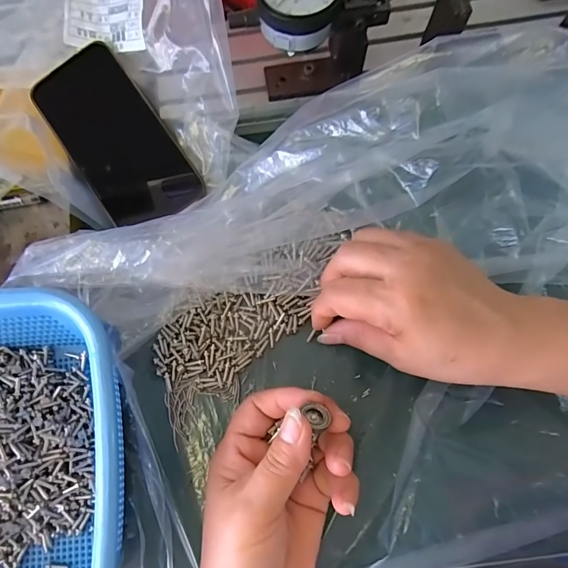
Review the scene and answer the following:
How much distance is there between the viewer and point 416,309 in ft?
0.715

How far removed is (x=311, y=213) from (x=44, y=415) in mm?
248

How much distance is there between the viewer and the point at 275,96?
13.05 inches

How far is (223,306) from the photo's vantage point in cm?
29.2

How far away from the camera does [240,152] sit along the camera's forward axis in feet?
1.063

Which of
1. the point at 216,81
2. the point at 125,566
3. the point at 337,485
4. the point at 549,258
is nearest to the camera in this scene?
the point at 337,485

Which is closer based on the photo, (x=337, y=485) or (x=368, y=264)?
(x=337, y=485)

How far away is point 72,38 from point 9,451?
0.328 metres

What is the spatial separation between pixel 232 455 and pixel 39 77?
0.337 m

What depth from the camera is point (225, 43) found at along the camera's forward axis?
0.301 m

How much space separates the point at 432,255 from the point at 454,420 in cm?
11.2

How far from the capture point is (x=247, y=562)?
174mm

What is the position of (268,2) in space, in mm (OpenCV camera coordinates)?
(-13, -172, 275)

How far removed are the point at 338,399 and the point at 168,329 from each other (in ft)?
0.450

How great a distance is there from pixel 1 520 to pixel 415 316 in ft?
0.945

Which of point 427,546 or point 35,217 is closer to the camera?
point 427,546

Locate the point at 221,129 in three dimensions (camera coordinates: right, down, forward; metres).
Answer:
(-0.051, -0.114, 0.317)

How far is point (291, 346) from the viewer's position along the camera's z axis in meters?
0.285

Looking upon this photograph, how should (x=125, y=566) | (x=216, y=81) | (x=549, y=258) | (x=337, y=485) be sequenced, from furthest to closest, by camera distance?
(x=216, y=81), (x=549, y=258), (x=125, y=566), (x=337, y=485)

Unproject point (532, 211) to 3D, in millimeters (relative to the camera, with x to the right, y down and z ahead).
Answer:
(185, -49, 325)

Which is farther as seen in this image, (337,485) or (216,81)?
(216,81)

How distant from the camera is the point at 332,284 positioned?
0.248 metres

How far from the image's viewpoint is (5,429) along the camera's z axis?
8.69 inches
